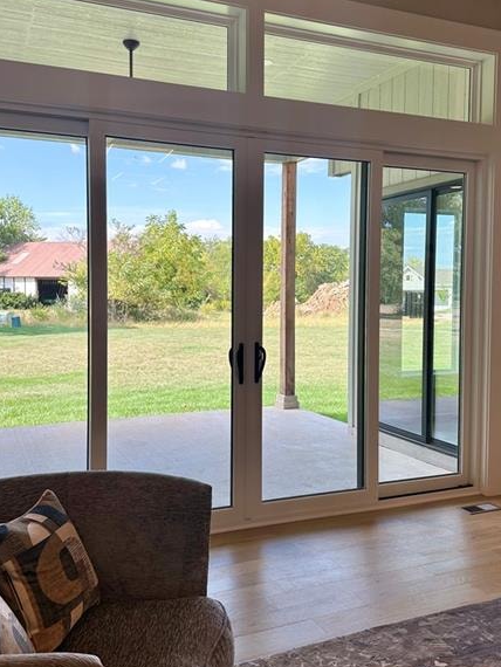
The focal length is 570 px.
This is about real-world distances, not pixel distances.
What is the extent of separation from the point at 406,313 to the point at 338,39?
186cm

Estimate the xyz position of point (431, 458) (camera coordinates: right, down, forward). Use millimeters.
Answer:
(1305, 897, 4200)

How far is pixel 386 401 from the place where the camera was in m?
4.01

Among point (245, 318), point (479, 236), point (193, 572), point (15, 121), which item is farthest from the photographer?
point (479, 236)

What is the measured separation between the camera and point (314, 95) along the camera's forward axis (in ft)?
11.4

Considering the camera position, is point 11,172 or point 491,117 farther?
point 491,117

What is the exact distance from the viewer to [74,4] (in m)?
2.94

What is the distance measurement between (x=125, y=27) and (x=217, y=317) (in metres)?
1.68

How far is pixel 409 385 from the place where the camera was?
4.13 metres

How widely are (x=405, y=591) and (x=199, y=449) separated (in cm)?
134

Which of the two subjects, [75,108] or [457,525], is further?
[457,525]

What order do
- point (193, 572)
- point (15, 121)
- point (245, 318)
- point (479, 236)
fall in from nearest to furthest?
point (193, 572) < point (15, 121) < point (245, 318) < point (479, 236)

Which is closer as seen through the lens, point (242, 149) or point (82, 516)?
point (82, 516)

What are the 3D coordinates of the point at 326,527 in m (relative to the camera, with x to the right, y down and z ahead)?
(0.45, 1.16, 3.48)

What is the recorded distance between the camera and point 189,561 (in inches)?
67.1

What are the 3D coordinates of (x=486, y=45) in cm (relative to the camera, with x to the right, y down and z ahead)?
(159, -195, 382)

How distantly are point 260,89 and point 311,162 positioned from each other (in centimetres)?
54

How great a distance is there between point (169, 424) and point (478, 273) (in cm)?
238

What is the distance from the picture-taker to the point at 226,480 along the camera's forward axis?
344 centimetres

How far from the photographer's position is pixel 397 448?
4105mm

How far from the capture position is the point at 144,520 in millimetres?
1716

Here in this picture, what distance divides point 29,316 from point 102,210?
2.24 ft

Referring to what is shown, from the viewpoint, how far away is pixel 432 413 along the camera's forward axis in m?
4.23
